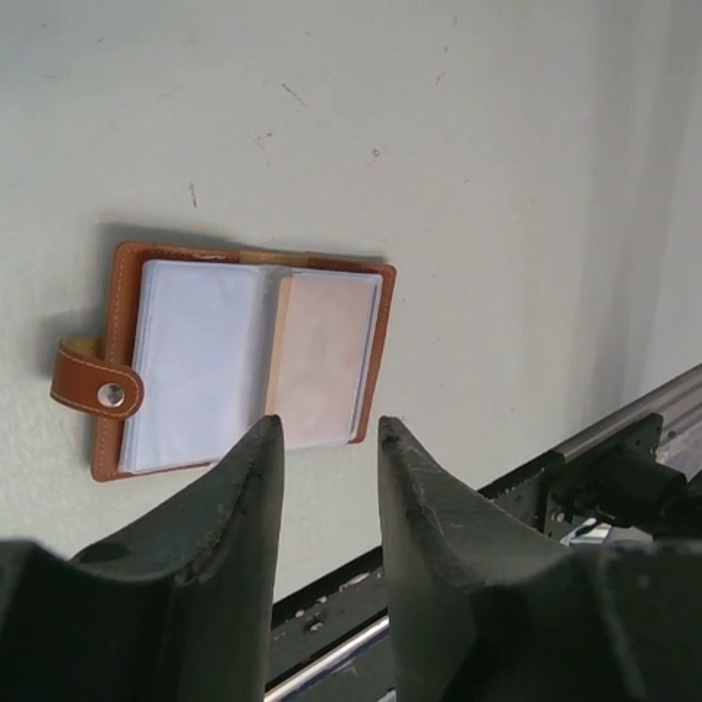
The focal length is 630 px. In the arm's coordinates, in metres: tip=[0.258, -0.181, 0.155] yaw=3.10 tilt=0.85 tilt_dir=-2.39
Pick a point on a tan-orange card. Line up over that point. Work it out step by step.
Tan-orange card: pixel (323, 359)
Spot straight below the gripper: (116, 314)
Gap right in the image: about 0.105 m
Gap up in the image: about -0.042 m
Image right, in the arm's axes = (cos(yaw), sin(yaw)) = (cos(3.10), sin(3.10)) = (-0.999, 0.042)
Image up, in the arm's axes = (-sin(yaw), cos(yaw)) = (-0.042, -0.999)
Move = gap right * image right + gap up * image up = 0.105 * (-0.999, 0.042) + (-0.042) * (-0.042, -0.999) = (-0.103, 0.046) m
Target = tip + move = (0.258, -0.181) + (-0.103, 0.046) = (0.155, -0.135) m
Distance to move = sqrt((-0.103)^2 + 0.046^2) = 0.113 m
Lined up before moving (within 0.02 m)? 0.113 >= 0.02, so no
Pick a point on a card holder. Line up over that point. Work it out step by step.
Card holder: pixel (246, 359)
Spot straight below the gripper: (116, 314)
Gap right in the image: about 0.058 m
Gap up in the image: about -0.032 m
Image right, in the arm's axes = (cos(yaw), sin(yaw)) = (cos(3.10), sin(3.10)) = (-0.999, 0.042)
Image up, in the arm's axes = (-sin(yaw), cos(yaw)) = (-0.042, -0.999)
Move = gap right * image right + gap up * image up = 0.058 * (-0.999, 0.042) + (-0.032) * (-0.042, -0.999) = (-0.057, 0.034) m
Target = tip + move = (0.258, -0.181) + (-0.057, 0.034) = (0.201, -0.147) m
Distance to move = sqrt((-0.057)^2 + 0.034^2) = 0.066 m
Lined up before moving (within 0.02 m)? 0.066 >= 0.02, so no
